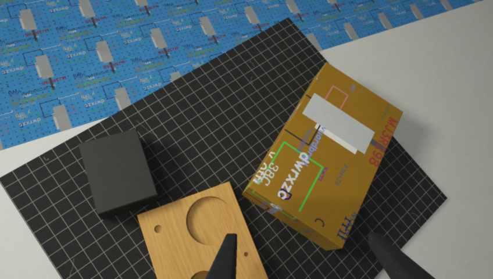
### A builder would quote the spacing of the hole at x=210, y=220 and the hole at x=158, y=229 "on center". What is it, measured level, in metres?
0.05

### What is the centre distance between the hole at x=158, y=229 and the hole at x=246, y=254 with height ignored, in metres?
0.08

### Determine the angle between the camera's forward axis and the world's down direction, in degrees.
24

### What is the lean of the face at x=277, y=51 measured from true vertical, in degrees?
90

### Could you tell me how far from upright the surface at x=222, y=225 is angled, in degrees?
90

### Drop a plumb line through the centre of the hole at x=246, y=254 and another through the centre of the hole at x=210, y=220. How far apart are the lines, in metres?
0.05

